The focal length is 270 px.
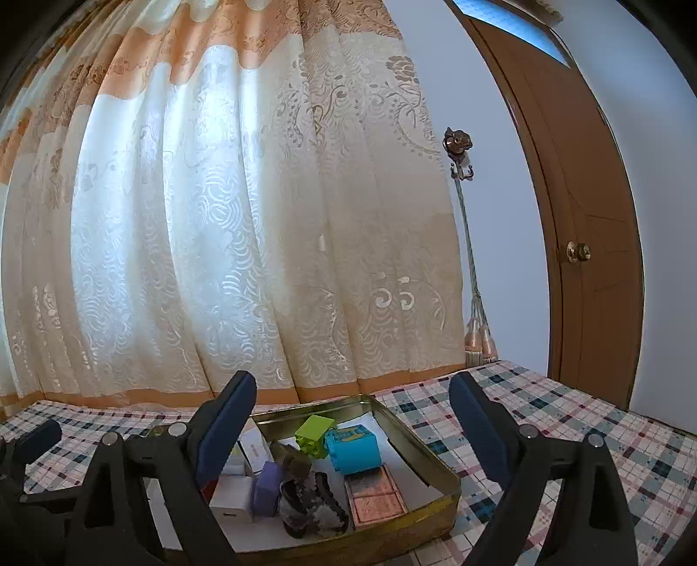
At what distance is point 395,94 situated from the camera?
362mm

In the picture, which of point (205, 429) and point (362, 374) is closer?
point (205, 429)

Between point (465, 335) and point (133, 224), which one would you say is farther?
point (465, 335)

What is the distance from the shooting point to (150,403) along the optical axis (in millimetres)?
383

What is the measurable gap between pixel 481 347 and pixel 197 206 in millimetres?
575

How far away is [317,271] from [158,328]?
28.7cm

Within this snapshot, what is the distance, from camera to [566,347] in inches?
22.70

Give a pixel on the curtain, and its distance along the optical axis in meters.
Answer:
(262,218), 0.383 meters

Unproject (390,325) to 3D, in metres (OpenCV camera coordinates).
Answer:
(0.061, 0.040, 0.418)

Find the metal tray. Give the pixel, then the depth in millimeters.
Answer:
[436,492], 178 millimeters

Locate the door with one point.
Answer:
[583, 218]

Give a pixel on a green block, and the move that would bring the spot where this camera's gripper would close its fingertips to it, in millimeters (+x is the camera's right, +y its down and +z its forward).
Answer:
[314,433], offset (-41, 108, 132)

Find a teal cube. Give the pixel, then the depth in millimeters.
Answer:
[355,449], 212 millimeters

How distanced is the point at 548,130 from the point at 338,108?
66.5 cm

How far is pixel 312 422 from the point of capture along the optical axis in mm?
281

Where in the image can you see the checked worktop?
[573,416]

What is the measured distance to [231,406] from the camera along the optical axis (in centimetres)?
8.3

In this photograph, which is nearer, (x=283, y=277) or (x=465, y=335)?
(x=283, y=277)

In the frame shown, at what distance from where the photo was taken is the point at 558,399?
275 millimetres

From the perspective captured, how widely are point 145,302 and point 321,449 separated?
0.365m

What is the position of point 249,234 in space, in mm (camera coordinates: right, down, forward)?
(-151, -98, 368)

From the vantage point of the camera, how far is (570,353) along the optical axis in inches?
22.73

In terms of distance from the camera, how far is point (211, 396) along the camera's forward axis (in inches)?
15.67
